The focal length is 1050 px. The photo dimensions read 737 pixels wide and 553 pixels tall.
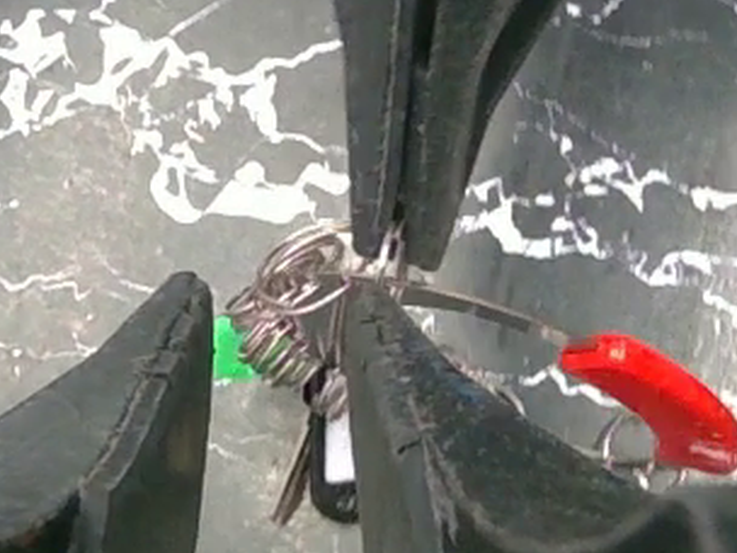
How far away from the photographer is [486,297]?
303 millimetres

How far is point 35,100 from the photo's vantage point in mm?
333

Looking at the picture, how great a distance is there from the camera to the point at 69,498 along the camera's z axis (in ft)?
0.230

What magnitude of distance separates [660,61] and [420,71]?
0.191 metres

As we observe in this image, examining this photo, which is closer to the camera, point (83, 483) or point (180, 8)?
point (83, 483)

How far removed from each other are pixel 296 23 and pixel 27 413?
10.12 inches

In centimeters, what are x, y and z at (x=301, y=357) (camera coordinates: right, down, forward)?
(-1.3, 1.4, 19.5)

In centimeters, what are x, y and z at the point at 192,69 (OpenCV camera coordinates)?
(-5.7, -6.7, 33.0)

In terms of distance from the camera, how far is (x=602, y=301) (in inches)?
11.83

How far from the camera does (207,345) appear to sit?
0.456 feet

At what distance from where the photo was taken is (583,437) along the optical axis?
29.4cm

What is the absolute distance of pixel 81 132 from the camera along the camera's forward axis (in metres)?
0.329

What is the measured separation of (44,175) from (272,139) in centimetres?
7.4

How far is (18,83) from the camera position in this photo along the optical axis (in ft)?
1.100

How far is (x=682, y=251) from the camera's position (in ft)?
0.989

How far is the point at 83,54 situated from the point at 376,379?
0.263m

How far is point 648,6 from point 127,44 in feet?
0.543

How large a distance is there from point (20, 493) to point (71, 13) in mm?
297

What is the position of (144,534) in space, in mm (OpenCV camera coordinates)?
(-19, 22, 90)
